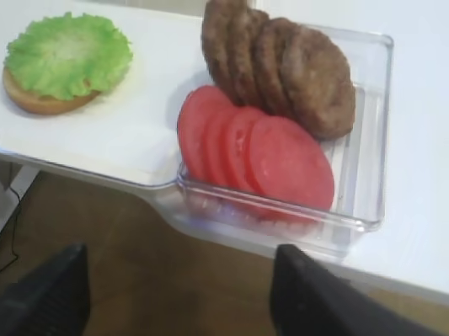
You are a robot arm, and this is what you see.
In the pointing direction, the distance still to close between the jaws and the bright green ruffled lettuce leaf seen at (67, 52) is 31.2 centimeters.
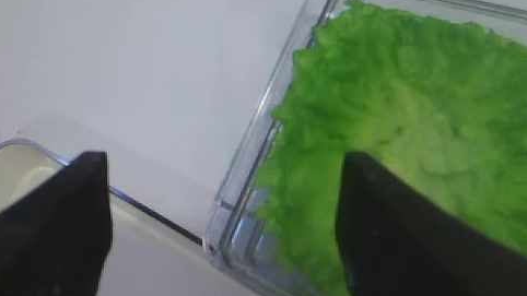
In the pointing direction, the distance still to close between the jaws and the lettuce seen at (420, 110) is 8.9 centimeters.
